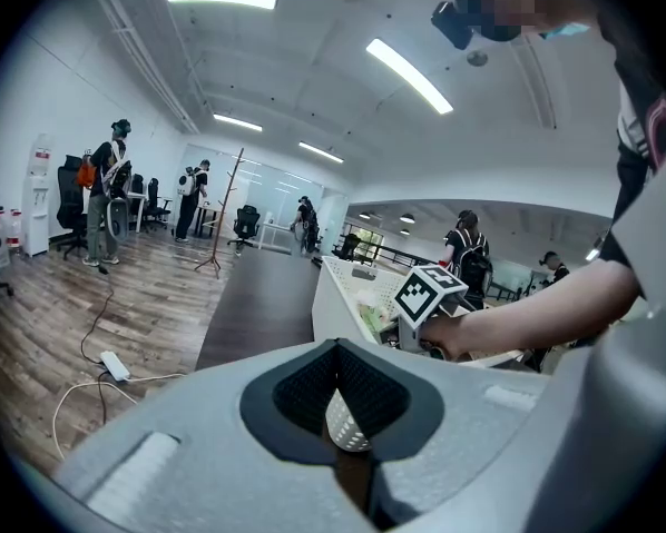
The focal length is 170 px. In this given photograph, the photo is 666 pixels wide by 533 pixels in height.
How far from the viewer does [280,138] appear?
12.983 feet

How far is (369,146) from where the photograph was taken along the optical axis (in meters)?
3.968

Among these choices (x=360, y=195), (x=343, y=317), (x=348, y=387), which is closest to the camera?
(x=348, y=387)

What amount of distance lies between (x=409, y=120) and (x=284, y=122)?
3.208 meters

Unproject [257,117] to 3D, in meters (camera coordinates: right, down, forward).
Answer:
(-2.074, -3.989, 3.374)

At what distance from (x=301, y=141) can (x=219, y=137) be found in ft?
7.871

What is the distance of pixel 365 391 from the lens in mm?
77

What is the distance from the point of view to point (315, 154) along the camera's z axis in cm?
444.4

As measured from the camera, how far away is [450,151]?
235.8 centimetres

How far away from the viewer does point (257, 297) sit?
15.85 inches

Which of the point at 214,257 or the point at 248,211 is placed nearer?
the point at 214,257

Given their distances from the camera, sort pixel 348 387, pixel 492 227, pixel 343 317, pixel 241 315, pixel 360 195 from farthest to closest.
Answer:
pixel 360 195, pixel 492 227, pixel 241 315, pixel 343 317, pixel 348 387

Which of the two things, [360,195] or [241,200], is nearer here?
[241,200]

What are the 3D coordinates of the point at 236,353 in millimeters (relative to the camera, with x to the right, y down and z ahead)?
(-144, 132, 221)

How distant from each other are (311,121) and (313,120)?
6.5cm

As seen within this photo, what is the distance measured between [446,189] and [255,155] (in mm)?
4758

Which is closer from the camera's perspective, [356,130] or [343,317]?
[343,317]

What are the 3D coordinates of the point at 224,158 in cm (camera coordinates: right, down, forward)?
(-297.9, -288.6, 361.9)

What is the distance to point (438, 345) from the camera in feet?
0.648

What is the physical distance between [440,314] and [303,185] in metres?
5.185

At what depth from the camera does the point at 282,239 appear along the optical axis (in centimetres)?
472.0

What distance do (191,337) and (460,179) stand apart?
400.8 cm

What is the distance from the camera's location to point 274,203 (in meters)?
4.467
